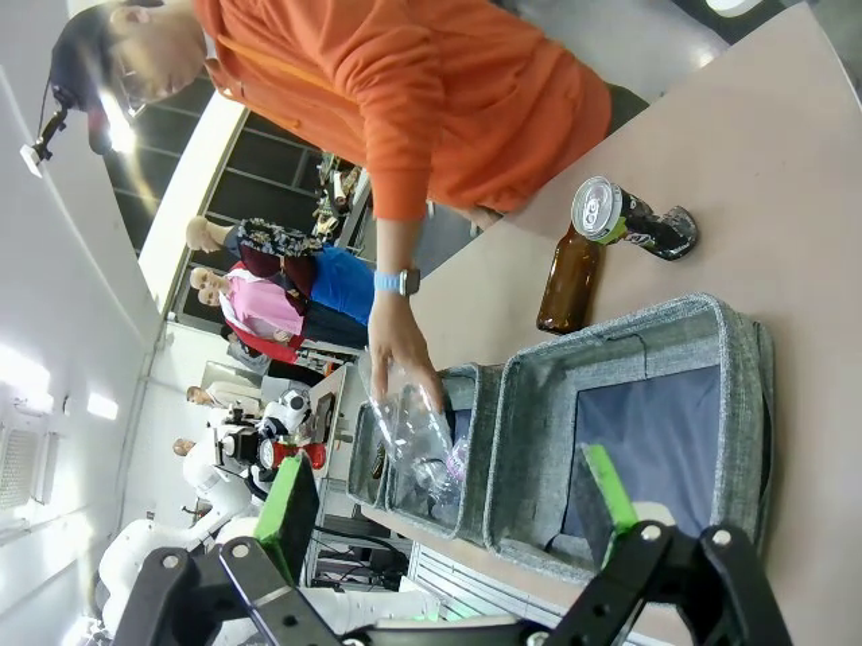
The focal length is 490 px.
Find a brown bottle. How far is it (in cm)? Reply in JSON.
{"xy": [573, 275], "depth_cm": 56.0}
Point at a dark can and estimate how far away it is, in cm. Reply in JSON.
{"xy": [609, 216], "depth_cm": 38.7}
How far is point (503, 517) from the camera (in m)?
0.51
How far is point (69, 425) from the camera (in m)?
2.94
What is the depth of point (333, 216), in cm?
436.0
